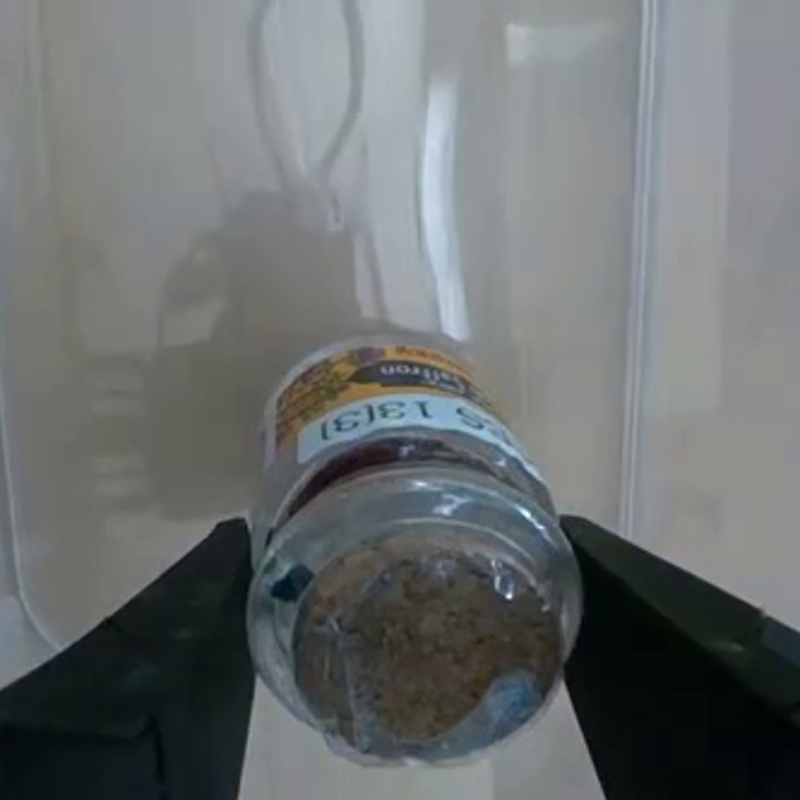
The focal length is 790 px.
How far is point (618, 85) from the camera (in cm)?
14.0
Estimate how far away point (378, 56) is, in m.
0.136
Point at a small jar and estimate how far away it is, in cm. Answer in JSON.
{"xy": [414, 601], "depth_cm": 7.9}
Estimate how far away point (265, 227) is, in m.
0.140
